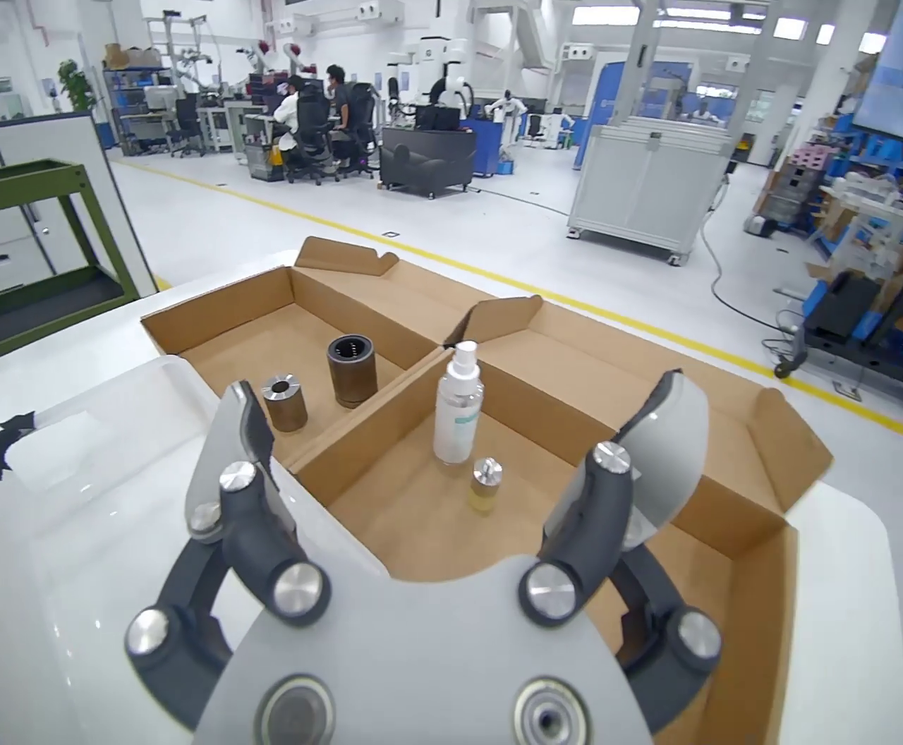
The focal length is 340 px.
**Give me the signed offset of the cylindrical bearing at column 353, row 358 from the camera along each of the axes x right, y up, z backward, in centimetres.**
(-9.1, -0.2, -36.2)

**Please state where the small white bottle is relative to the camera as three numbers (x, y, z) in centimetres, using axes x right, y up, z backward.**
(1.8, -3.5, -29.1)

